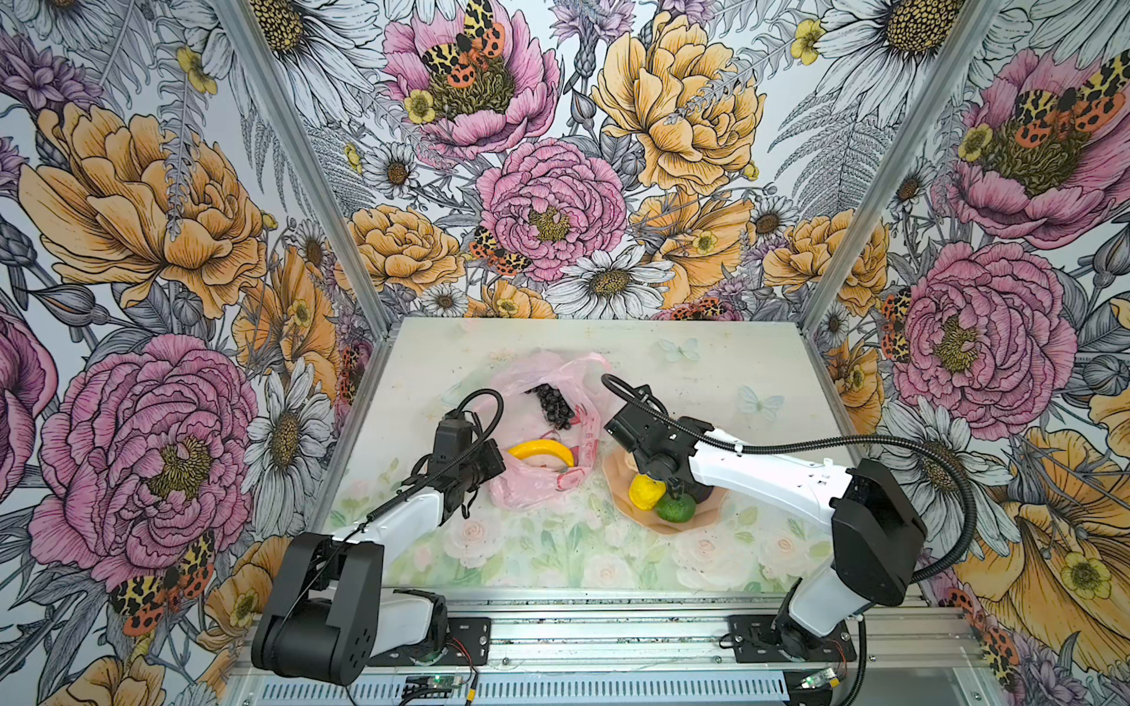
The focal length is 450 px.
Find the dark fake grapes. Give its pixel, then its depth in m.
(558, 412), 1.020 m
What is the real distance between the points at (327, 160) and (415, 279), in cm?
32.4
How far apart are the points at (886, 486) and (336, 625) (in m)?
0.564
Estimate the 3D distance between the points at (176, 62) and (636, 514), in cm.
102.0
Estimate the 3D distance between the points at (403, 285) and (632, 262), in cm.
60.1
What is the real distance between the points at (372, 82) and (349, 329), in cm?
55.6
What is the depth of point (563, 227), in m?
1.052
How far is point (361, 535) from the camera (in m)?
0.483
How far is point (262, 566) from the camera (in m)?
0.802
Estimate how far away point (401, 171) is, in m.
0.946
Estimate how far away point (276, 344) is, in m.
0.840
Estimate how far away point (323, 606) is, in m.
0.440
